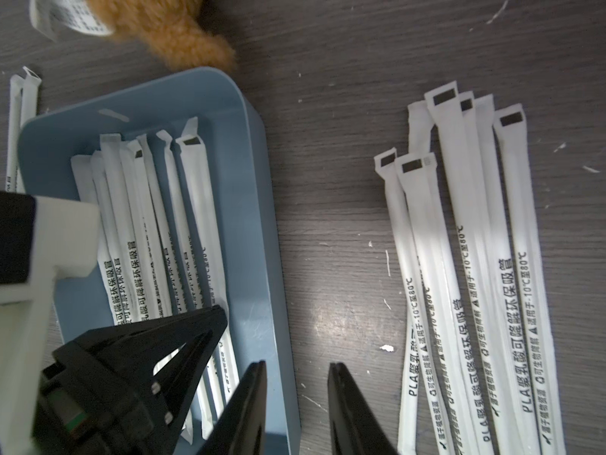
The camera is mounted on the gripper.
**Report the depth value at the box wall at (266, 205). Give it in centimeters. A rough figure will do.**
Approx. 16 cm

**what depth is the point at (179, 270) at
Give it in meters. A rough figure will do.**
Approx. 0.21 m

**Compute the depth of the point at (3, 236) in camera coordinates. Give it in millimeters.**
Approx. 81 mm

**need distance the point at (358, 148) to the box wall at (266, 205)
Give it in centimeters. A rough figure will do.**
Approx. 7 cm

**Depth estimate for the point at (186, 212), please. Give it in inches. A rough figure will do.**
Approx. 8 in

